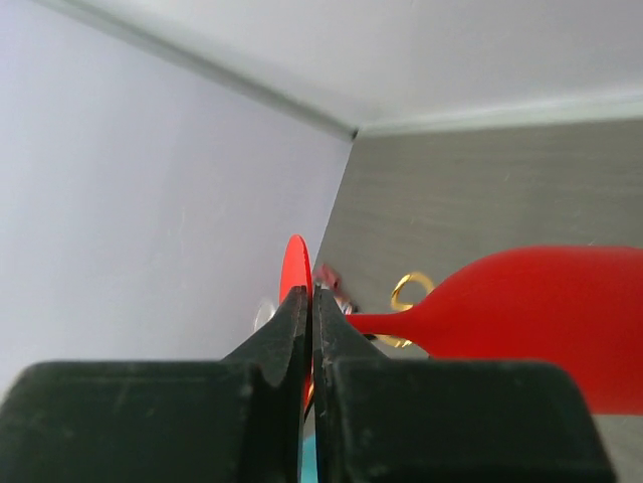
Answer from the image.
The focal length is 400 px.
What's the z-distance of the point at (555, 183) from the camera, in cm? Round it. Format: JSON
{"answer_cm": 46}
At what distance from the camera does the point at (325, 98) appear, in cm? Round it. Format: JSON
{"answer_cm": 76}
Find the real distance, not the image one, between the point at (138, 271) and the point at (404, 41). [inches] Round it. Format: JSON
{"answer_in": 26}
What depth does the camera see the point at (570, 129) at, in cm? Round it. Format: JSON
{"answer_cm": 46}
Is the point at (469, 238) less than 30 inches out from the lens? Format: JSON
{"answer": true}
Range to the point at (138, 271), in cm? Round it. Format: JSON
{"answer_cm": 80}
